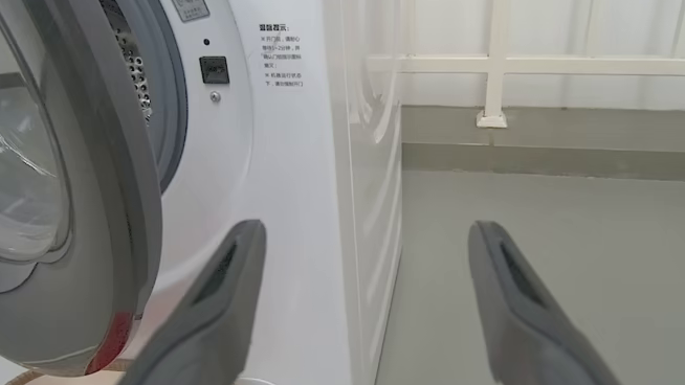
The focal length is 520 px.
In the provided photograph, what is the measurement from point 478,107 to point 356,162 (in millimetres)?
1076

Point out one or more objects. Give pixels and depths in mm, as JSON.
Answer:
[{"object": "low step", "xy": [677, 138], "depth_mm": 1216}]

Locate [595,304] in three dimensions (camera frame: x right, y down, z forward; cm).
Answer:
(41.7, 18.7, 83.8)

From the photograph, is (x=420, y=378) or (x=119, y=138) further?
(x=420, y=378)

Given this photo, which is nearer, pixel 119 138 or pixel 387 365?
pixel 119 138

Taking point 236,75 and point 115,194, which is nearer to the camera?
point 115,194

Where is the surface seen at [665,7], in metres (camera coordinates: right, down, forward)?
(0.804, -0.461, 1.254)

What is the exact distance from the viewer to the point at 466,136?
1.312m

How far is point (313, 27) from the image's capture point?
0.371m

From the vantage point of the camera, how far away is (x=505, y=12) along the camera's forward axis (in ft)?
3.986

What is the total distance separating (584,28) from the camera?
1.330 m

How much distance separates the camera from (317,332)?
0.514 metres

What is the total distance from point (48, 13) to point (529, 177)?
117.3cm

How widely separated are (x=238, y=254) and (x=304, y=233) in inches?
14.29

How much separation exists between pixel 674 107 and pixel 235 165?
136.4cm

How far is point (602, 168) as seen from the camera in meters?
1.220

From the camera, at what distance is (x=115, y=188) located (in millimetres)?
303

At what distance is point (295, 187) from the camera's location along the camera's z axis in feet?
1.437
